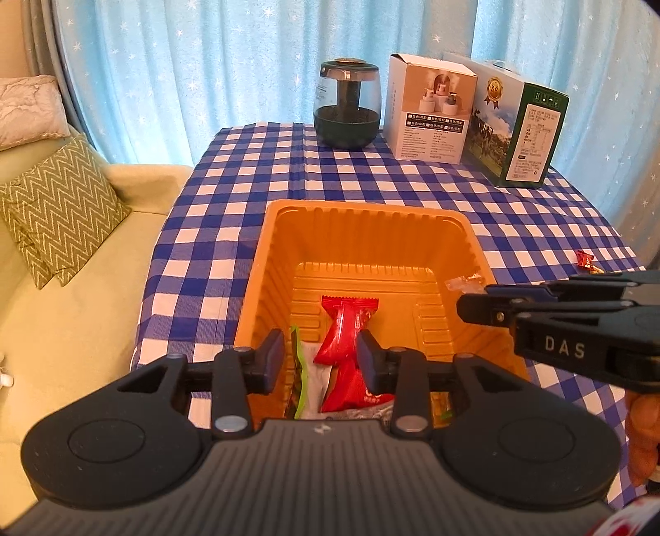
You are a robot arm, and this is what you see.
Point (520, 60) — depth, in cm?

53 centimetres.

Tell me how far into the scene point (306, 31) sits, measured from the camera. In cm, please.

62 centimetres.

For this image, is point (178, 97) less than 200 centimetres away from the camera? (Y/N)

Y.

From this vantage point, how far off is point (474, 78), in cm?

41 centimetres.

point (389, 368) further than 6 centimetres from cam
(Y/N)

Y.

